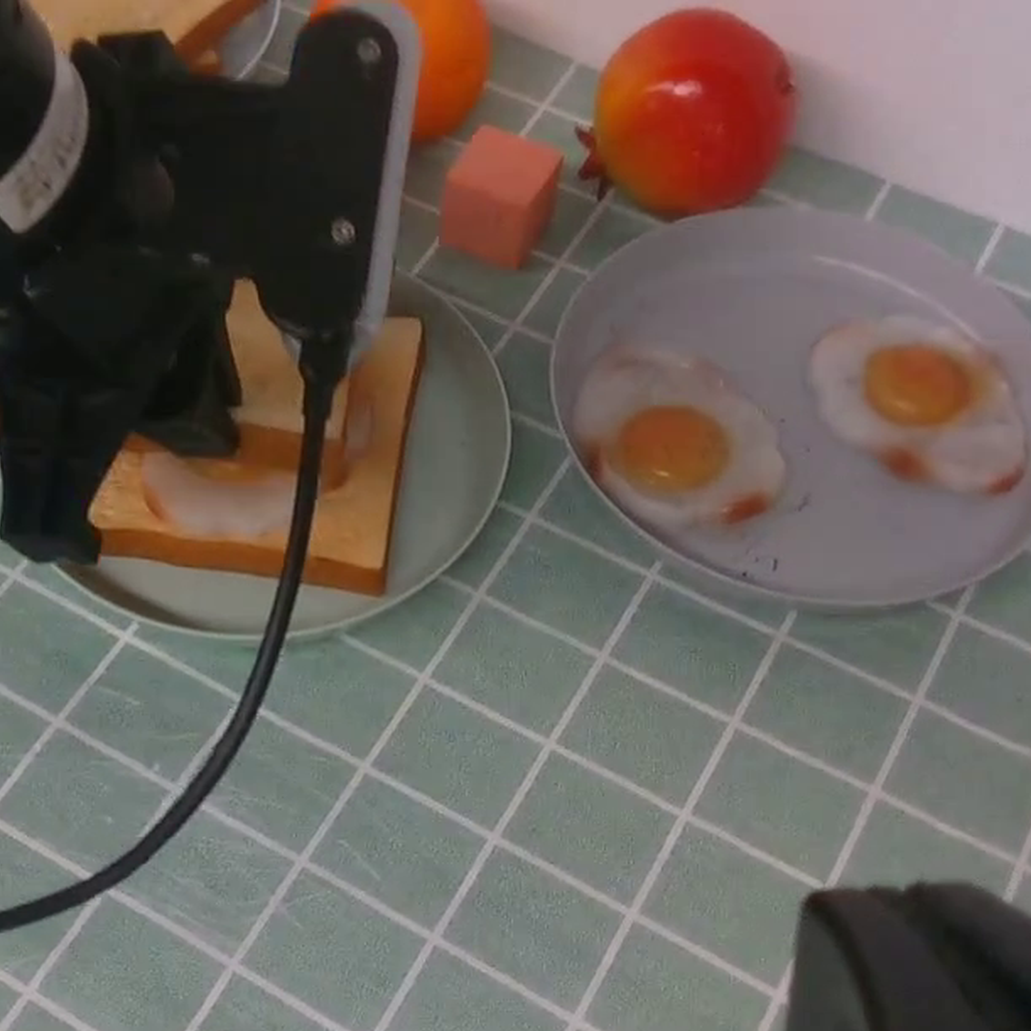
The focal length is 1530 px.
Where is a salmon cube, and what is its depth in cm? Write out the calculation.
Pixel: (500, 183)
Edges: (476, 257), (521, 135)
Size in the image = √((521 − 476)² + (257 − 135)²) = 130 px
Real size ≈ 5.0 cm
Depth = focal length × real size / size in the image = 1530 × 5.0 / 130 = 58.8 cm
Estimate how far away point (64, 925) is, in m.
0.475
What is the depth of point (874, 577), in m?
0.541
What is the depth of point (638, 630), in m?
0.533
